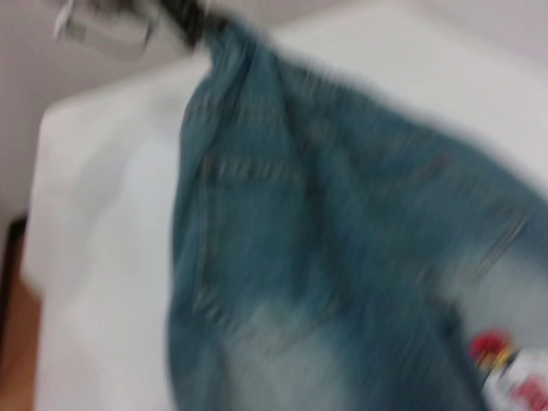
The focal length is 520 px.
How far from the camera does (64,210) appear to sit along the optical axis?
0.56 metres

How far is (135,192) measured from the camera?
0.55 metres

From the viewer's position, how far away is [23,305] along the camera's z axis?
5.053ft

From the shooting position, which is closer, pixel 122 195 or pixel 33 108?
pixel 122 195

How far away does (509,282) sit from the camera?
14.61 inches

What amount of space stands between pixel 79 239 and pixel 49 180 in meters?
0.13

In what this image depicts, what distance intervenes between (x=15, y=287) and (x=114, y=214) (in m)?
1.28

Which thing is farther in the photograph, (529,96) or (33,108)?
(33,108)

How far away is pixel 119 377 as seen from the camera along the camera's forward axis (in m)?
0.39

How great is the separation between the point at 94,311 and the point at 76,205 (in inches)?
6.30

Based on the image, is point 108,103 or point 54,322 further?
point 108,103

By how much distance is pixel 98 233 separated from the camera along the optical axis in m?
0.52

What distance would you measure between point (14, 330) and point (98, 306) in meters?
1.22

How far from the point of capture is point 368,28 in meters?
0.71

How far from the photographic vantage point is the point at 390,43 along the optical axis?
66.3cm

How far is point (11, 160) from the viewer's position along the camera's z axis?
1.21 m

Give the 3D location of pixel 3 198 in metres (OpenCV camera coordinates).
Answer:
(-0.706, -0.022, 1.340)

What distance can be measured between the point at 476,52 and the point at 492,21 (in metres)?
0.04

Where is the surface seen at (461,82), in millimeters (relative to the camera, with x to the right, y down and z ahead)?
(197, -135, 567)

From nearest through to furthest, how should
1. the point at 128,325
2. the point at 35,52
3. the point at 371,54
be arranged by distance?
the point at 128,325
the point at 371,54
the point at 35,52

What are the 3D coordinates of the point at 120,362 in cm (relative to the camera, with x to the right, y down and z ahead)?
(-12.1, 11.8, 39.6)

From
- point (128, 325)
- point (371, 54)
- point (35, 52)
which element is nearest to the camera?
point (128, 325)

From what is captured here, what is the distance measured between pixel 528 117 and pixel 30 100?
36.27 inches
